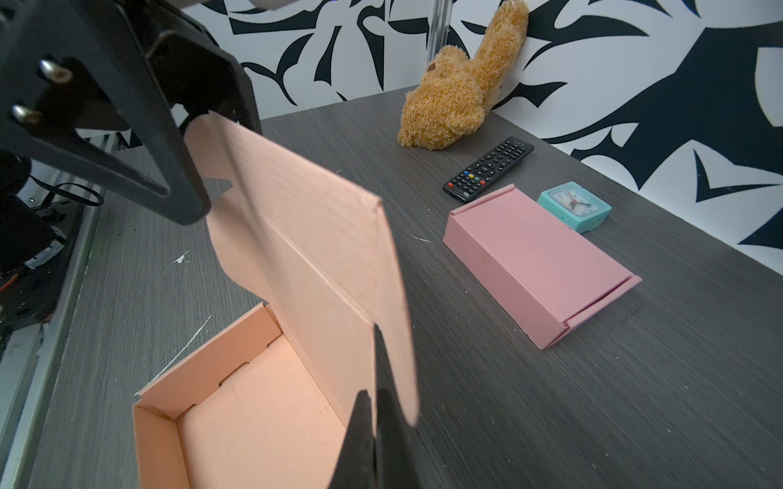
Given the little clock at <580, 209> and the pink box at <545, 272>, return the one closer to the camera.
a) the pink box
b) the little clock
a
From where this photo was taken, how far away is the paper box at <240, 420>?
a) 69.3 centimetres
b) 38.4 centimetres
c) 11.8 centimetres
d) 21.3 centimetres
d
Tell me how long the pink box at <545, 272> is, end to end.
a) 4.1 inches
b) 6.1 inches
b
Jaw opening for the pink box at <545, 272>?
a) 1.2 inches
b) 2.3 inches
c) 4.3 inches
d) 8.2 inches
c
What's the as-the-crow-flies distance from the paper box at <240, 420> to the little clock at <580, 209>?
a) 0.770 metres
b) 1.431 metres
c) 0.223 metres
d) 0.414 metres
d
